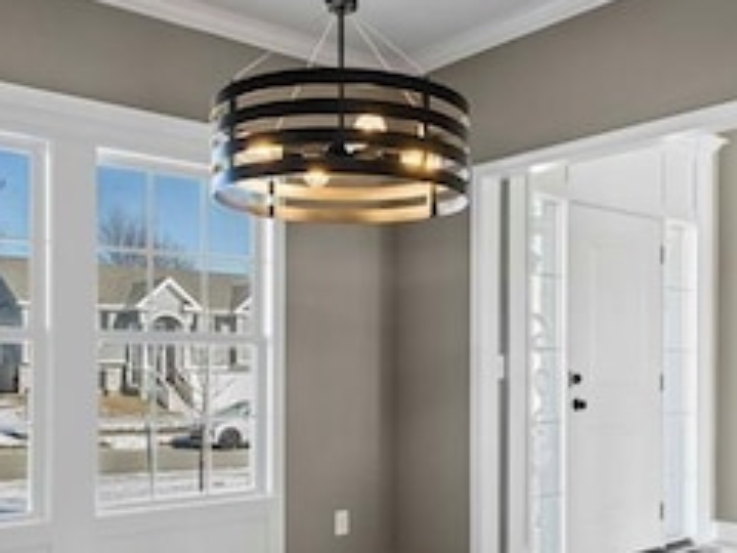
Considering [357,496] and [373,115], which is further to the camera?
[357,496]

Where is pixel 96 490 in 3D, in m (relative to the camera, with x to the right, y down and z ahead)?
(-1.17, 0.93, 3.99)

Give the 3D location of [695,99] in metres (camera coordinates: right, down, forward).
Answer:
(1.30, -0.69, 3.78)

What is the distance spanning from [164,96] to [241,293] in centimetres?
97

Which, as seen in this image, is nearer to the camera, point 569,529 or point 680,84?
point 680,84

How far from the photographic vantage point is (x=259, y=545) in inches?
177

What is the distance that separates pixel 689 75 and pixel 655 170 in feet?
7.56

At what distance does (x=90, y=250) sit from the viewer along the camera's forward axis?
403 cm

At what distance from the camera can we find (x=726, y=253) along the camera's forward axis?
6.44 metres

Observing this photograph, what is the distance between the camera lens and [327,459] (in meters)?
4.78

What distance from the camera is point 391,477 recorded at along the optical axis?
5.06 meters

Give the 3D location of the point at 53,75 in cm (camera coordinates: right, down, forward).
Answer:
(-131, -82, 402)

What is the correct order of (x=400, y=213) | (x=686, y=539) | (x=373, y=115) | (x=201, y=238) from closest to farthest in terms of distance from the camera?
(x=373, y=115), (x=400, y=213), (x=201, y=238), (x=686, y=539)

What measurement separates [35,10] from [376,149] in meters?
2.50

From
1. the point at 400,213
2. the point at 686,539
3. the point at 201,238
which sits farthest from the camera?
the point at 686,539

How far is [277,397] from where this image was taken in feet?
15.1

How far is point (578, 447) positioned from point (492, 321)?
1.13 m

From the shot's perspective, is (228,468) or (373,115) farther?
(228,468)

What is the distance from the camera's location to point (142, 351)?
14.0 ft

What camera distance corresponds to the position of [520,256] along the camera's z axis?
4855 mm

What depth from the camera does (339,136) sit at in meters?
2.04

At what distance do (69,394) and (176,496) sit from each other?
0.74 meters

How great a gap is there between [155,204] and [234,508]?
1.47m
